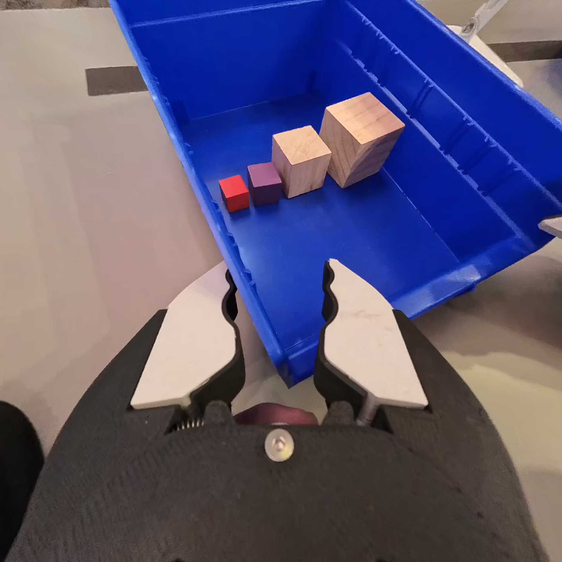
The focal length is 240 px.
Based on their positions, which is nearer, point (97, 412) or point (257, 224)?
point (97, 412)

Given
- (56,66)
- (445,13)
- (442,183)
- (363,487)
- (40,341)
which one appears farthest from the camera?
(445,13)

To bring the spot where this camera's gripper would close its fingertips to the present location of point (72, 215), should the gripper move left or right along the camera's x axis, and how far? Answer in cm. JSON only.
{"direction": "left", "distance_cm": 18.3}

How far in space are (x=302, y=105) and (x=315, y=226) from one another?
0.535 ft

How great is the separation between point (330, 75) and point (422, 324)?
0.906ft

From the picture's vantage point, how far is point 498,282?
0.216m

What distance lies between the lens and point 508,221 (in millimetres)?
175

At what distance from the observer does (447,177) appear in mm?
201

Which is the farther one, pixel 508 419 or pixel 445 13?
pixel 445 13

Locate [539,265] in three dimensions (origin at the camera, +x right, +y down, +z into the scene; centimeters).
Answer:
(24.8, -1.5, 22.6)

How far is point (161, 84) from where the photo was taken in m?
0.218

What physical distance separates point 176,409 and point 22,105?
0.378 meters

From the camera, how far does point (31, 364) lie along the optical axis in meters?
0.164

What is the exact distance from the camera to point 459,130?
182mm

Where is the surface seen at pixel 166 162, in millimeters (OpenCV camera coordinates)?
(-115, -119, 237)

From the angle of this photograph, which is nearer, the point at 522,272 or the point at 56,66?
the point at 522,272

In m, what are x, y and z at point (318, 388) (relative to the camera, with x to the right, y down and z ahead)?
(0.012, 0.035, 0.076)

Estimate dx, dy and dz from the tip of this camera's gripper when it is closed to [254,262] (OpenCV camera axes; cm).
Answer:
(-2.3, -0.5, 5.8)

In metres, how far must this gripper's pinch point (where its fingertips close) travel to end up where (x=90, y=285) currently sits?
0.158

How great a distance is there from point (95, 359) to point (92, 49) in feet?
1.232

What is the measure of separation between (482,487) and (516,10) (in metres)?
0.743

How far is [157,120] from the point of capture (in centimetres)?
25.6

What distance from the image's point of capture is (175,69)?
8.41 inches

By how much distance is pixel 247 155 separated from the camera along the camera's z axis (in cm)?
24.2

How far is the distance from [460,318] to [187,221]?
0.830 ft

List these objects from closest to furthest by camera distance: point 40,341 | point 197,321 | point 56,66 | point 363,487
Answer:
point 363,487, point 197,321, point 40,341, point 56,66

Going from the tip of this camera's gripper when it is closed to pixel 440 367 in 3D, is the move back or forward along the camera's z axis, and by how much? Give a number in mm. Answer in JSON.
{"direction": "back", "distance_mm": 74}
